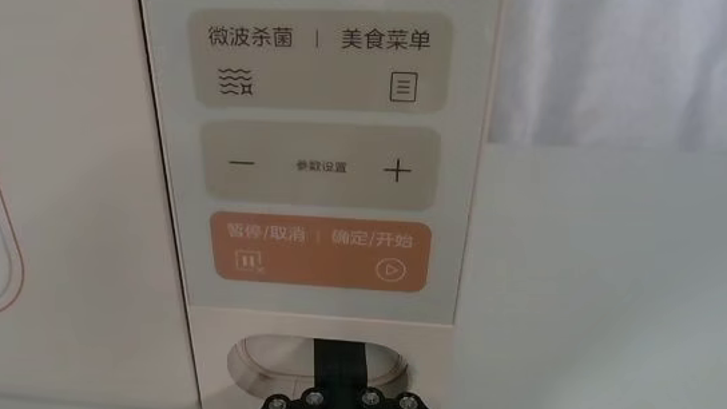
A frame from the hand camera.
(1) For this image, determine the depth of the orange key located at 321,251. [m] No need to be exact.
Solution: 0.14 m
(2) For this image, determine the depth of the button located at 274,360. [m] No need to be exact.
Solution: 0.16 m
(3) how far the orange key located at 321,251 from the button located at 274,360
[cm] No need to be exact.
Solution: 5 cm
